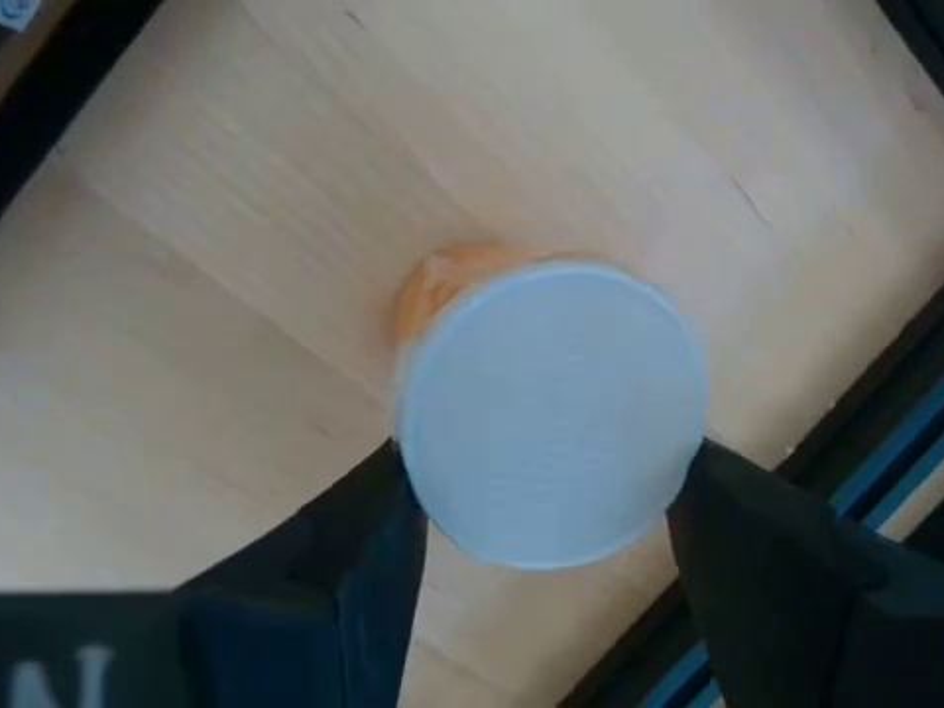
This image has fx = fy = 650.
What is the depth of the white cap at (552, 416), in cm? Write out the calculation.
Physical size ≈ 4.2 cm
Edge pixels: (406, 465), (702, 366)
Apparent size = √((702 - 406)² + (465 - 366)²) = 312 px
Distance = focal length · physical size / apparent size = 650 · 4.2 / 312 = 8.8 cm
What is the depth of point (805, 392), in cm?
17.5
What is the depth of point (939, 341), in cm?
16.0
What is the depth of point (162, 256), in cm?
13.7
